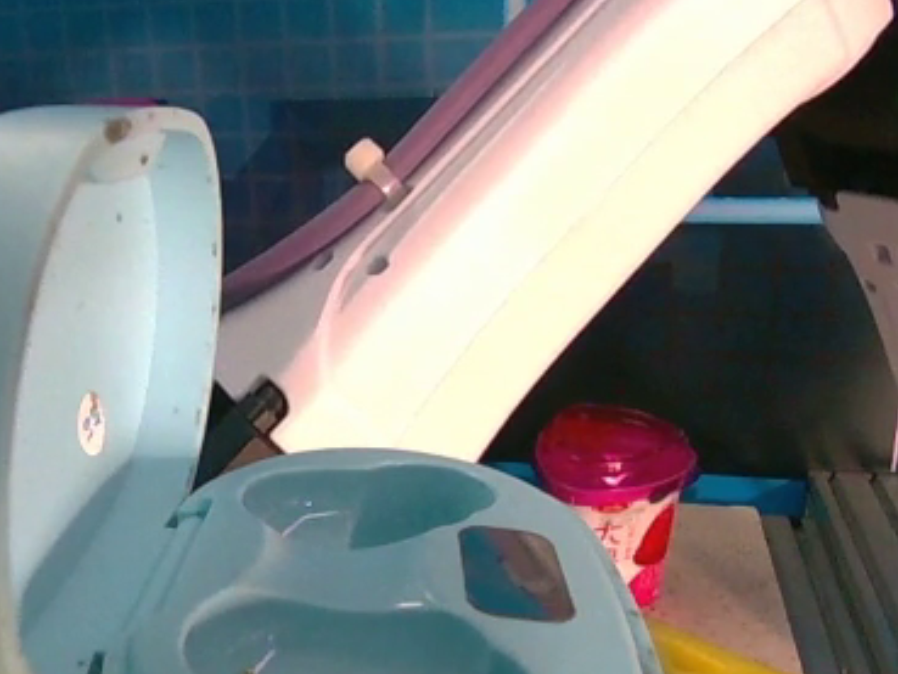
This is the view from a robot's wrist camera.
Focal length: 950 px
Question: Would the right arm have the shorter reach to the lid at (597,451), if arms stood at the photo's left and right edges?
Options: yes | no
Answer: yes

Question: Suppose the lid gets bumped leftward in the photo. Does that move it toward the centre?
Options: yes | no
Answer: yes

